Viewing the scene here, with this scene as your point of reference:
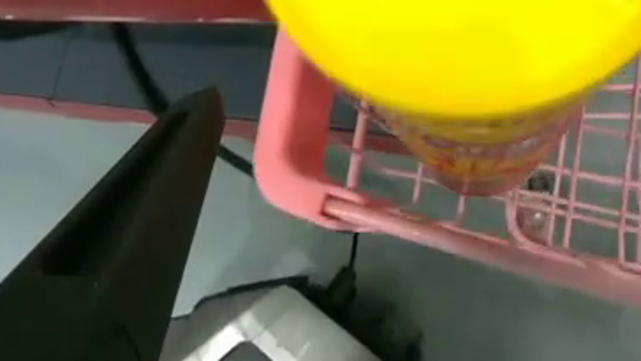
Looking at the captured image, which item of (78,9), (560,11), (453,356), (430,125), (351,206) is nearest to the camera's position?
(560,11)

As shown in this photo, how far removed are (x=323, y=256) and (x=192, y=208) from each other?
0.878 meters

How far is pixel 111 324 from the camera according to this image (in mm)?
82

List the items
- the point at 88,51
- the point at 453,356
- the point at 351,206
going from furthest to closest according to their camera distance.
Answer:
the point at 88,51 > the point at 453,356 > the point at 351,206

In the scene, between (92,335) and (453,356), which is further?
(453,356)

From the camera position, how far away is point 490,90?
79 millimetres

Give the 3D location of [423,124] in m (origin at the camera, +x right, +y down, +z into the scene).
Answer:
(0.018, -0.009, 0.097)

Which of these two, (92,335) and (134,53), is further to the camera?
(134,53)

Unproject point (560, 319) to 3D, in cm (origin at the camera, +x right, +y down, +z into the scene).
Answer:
(34.6, 20.0, 81.5)

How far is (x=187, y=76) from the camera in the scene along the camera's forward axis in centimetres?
103.7

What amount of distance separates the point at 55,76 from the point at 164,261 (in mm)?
1197

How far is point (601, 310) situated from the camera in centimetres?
78.9

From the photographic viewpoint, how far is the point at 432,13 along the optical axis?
0.079m

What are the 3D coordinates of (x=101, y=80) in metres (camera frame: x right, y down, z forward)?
(-0.400, -0.189, 1.130)

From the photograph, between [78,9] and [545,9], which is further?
[78,9]

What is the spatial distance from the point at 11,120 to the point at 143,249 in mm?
1362

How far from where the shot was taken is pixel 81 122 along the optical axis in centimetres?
121.0

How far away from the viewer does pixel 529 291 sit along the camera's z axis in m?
0.841

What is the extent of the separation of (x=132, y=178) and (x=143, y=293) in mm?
19

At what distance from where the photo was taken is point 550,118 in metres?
0.095

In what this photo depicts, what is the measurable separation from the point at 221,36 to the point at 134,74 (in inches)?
7.63

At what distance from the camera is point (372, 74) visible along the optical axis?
8.4cm
